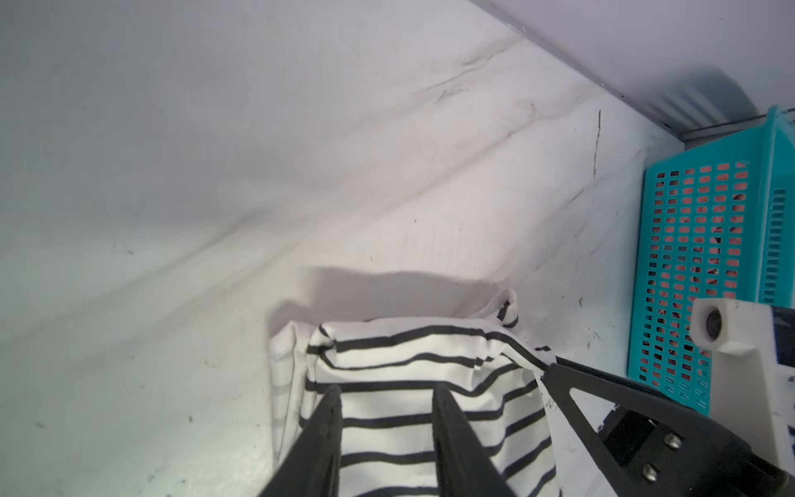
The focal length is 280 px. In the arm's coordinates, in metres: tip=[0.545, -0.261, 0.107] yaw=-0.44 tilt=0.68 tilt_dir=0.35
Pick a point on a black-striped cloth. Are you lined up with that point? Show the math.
Black-striped cloth: at (385, 359)
Spot straight below the gripper: (328, 346)
Gap right in the picture ≈ 0.032 m
Gap up in the picture ≈ -0.011 m
Picture right, in the arm's axes = (cos(yaw), sin(yaw)) = (cos(-0.44), sin(-0.44)) = (0.905, -0.426)
Picture up, in the arm's axes = (-sin(yaw), cos(yaw)) = (0.426, 0.905)
Move = gap right × picture right + gap up × picture up = 0.032 × (0.905, -0.426) + (-0.011) × (0.426, 0.905) = (0.024, -0.024) m
Target = tip + move = (0.545, -0.261) + (0.024, -0.024) = (0.569, -0.285) m
Distance to move = √(0.024² + (-0.024)²) = 0.034 m
Lined up (within 0.02 m)? 0.034 ≥ 0.02, so no
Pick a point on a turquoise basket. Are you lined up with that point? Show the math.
Turquoise basket: at (716, 247)
Spot straight below the gripper: (328, 346)
Gap right in the picture ≈ 0.408 m
Gap up in the picture ≈ 0.047 m
Picture right, in the arm's axes = (cos(yaw), sin(yaw)) = (cos(-0.44), sin(-0.44)) = (0.905, -0.426)
Picture up, in the arm's axes = (-sin(yaw), cos(yaw)) = (0.426, 0.905)
Move = gap right × picture right + gap up × picture up = 0.408 × (0.905, -0.426) + 0.047 × (0.426, 0.905) = (0.389, -0.131) m
Target = tip + move = (0.545, -0.261) + (0.389, -0.131) = (0.934, -0.392) m
Distance to move = √(0.389² + (-0.131)²) = 0.410 m
Lined up (within 0.02 m)? 0.410 ≥ 0.02, so no
